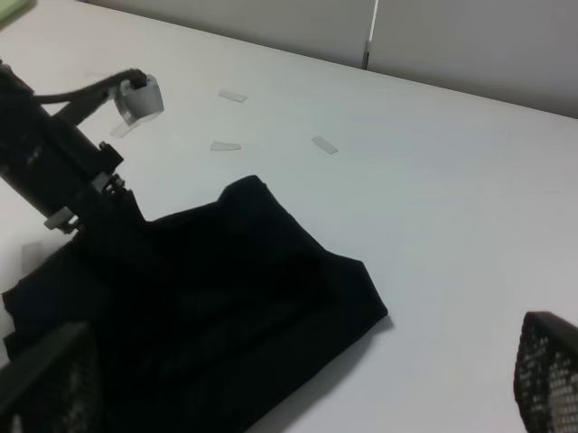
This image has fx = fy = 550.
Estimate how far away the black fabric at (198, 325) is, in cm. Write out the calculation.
Actual span ≈ 15.9 cm
Edges: (113, 224), (269, 409)
Span in pixels = √((269 - 113)² + (409 - 224)²) = 242 px
Depth = focal length × actual span / span in pixels = 550 × 15.9 / 242 = 36.1 cm
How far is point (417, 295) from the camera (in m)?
0.456
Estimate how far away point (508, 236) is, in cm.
50.8
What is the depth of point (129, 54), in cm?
66.5
